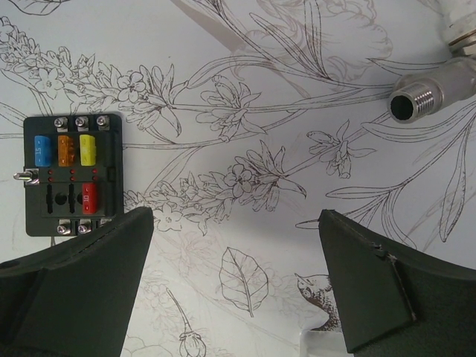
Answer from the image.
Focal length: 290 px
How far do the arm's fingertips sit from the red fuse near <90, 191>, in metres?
0.093 metres.

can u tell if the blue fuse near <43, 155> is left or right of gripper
Confirmed: left.

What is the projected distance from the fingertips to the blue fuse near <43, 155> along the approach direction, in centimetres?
Looks like 4.6 centimetres.

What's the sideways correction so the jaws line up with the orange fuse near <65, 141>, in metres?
0.104 metres left to line up with the orange fuse near <65, 141>.

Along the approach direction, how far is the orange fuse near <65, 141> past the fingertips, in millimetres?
Approximately 52 millimetres.

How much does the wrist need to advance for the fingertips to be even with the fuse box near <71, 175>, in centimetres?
Roughly 4.1 centimetres ahead of the tips.

